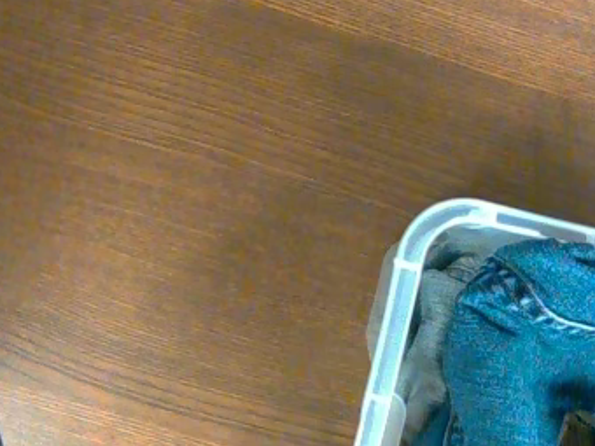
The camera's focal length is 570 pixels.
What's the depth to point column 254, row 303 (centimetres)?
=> 36.9 cm.
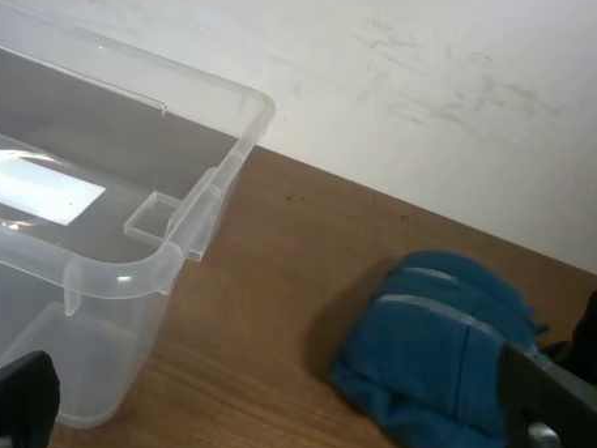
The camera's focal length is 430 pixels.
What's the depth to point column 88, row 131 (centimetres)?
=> 39.5 cm.
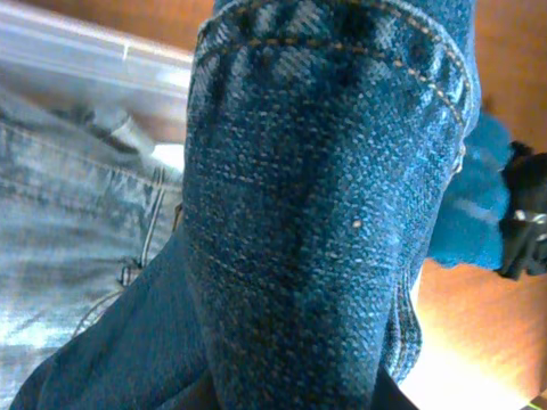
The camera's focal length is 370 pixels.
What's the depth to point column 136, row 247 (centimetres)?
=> 27.7 cm.
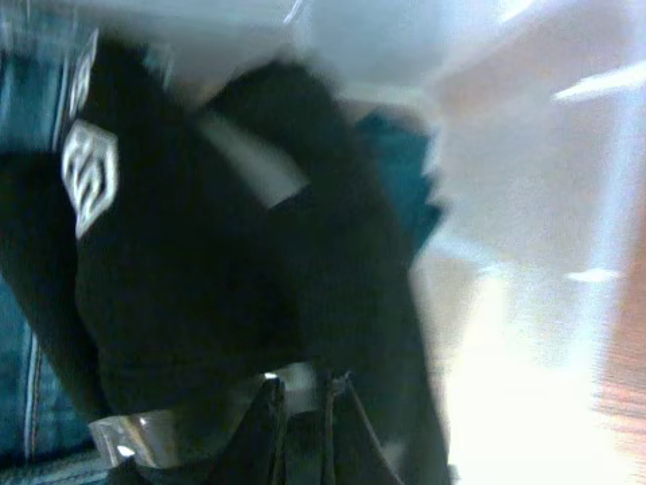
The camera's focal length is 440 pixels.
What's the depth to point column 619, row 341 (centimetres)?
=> 28.4 cm.
